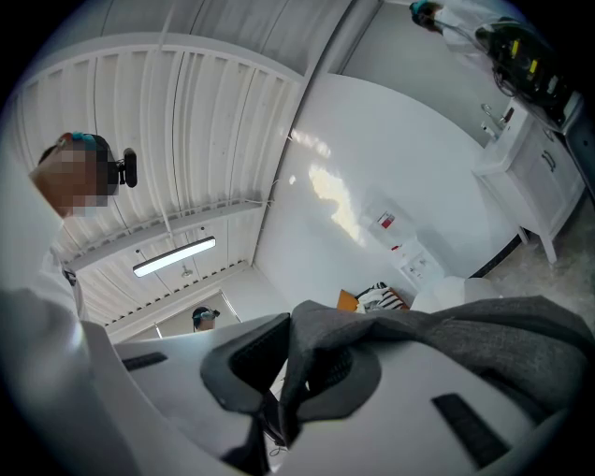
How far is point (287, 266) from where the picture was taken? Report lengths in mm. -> 2699 mm
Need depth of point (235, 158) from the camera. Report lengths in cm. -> 162.4 cm
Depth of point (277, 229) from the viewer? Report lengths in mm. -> 2573 mm
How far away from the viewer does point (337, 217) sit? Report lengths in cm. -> 167.8 cm
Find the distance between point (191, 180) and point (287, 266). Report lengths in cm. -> 209.6 cm
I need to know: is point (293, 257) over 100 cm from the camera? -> yes
